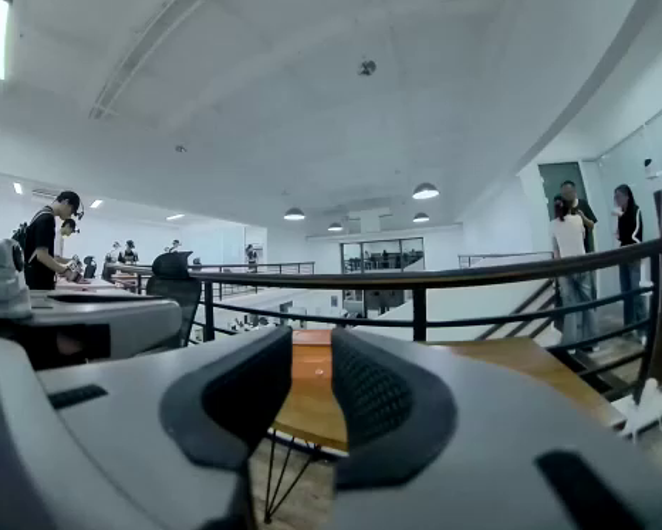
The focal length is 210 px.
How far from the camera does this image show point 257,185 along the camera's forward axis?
5.106m

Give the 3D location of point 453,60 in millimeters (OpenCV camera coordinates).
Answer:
(1617, -2470, 1751)

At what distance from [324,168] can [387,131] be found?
1.694 meters

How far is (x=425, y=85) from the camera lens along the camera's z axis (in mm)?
2247

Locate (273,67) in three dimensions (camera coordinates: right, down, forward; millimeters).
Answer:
(-693, -2402, 1899)

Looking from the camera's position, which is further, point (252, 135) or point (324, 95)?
point (252, 135)

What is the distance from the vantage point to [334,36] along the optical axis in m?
1.527

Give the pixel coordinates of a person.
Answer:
(568, 246)

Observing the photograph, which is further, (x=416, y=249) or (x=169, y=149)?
(x=416, y=249)

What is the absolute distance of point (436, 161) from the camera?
4300mm

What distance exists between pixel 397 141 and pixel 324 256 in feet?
15.647

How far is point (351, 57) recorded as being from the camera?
1830 millimetres

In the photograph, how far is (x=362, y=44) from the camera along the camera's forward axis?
64.99 inches

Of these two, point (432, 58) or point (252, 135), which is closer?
point (432, 58)

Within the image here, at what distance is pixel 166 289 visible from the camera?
1095 mm

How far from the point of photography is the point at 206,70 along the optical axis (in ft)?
5.701

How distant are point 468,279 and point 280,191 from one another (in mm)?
5514

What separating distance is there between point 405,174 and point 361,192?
4.742 ft
